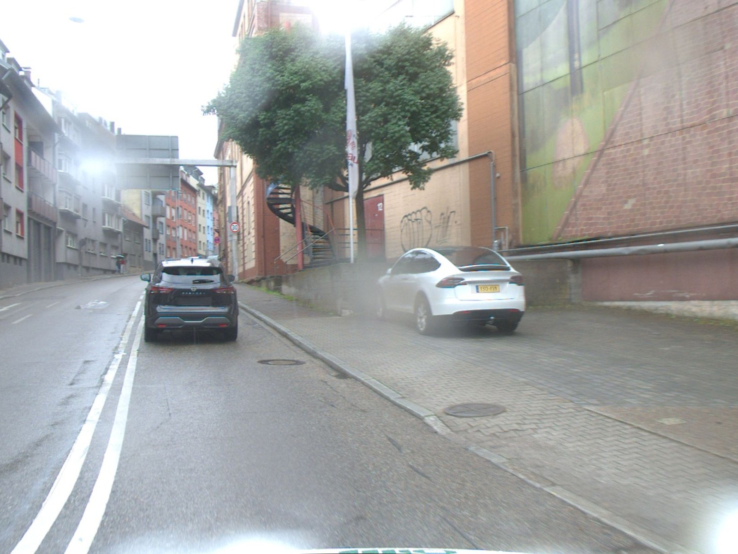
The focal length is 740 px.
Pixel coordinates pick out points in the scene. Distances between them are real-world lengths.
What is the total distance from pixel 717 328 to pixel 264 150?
1244 cm

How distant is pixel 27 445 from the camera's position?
667cm

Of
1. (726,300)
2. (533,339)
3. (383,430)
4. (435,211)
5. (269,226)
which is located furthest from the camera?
(269,226)

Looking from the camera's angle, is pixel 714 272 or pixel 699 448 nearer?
pixel 699 448

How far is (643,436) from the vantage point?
7.04 m

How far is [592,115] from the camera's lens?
2085cm

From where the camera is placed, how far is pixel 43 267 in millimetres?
51337

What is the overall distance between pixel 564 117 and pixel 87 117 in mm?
57586

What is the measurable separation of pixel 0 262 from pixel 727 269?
3504 cm

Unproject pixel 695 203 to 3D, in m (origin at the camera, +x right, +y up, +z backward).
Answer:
(7.79, 1.66, -17.85)

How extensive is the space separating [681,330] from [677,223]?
2.93 metres

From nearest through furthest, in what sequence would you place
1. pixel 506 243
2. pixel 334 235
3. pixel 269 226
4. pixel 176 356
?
pixel 176 356 → pixel 506 243 → pixel 334 235 → pixel 269 226

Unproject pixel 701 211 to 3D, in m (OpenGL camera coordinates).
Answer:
(7.85, 1.46, -17.68)

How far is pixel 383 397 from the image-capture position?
9.26 meters

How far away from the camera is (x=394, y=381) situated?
1027 cm

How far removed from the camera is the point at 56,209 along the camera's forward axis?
181 feet

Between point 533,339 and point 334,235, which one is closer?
point 533,339

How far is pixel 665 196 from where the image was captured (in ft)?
61.2

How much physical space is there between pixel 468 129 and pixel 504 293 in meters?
12.9

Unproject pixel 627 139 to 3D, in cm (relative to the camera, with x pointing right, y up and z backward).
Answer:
(680, 345, -1965)

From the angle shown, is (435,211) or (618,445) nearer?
(618,445)

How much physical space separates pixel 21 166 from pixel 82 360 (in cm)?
3665

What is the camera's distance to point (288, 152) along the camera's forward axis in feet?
67.2
